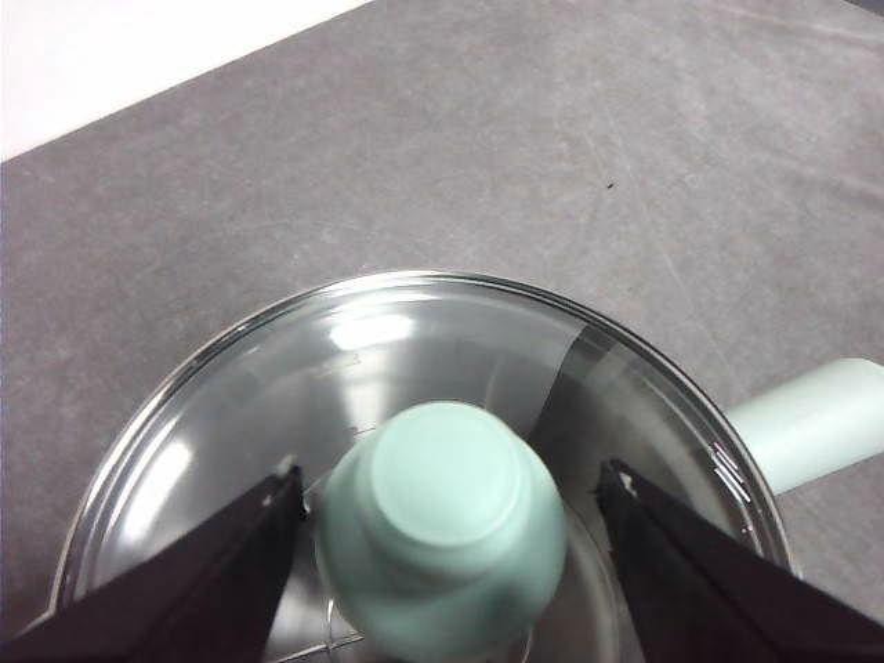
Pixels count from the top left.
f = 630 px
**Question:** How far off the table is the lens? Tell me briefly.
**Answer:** The camera is at 28.5 cm.

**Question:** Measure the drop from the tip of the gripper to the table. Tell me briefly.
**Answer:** The drop is 16.7 cm.

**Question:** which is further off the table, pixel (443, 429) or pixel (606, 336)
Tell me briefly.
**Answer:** Pixel (443, 429) is higher.

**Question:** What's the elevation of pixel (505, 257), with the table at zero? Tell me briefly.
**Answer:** It's 0.0 cm up.

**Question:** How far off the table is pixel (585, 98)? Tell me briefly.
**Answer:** It's 0.0 cm up.

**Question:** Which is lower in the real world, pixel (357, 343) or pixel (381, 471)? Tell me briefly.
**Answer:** Pixel (357, 343) is lower.

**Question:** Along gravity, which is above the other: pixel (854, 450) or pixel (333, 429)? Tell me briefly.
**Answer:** Pixel (333, 429) is higher.

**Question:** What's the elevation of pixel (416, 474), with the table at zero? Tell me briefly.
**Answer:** It's 18.1 cm up.

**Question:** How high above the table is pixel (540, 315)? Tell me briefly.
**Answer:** It's 14.1 cm up.

